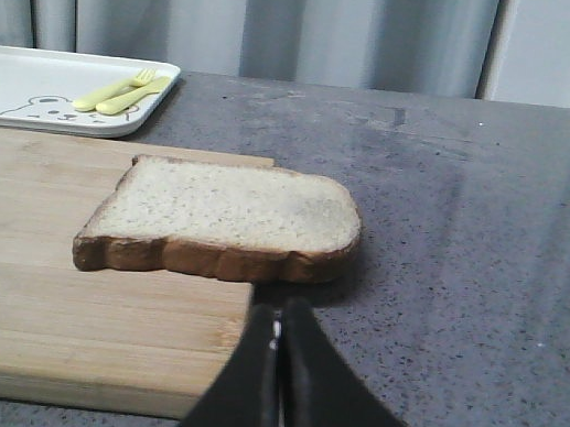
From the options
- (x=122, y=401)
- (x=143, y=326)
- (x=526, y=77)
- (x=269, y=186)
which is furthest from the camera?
(x=526, y=77)

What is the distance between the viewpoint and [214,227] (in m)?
0.271

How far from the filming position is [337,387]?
8.0 cm

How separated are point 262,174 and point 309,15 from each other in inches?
18.41

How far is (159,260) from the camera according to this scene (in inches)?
10.22

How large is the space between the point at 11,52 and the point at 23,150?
0.361 m

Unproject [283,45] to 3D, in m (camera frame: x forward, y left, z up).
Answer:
(0.754, 0.002, 0.235)

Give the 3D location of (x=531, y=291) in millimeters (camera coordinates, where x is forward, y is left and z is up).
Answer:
(309, -137, -43)

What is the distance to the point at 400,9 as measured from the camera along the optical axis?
2.307 ft

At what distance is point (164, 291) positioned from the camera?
248mm

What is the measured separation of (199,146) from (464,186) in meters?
0.223

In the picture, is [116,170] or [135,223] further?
[116,170]

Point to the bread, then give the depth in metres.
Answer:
(225, 217), 0.282 metres

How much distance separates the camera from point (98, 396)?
20.0 cm

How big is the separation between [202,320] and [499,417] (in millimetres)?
126

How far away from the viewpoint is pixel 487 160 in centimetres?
50.5

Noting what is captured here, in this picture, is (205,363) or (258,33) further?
(258,33)

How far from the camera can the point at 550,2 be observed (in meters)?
0.664
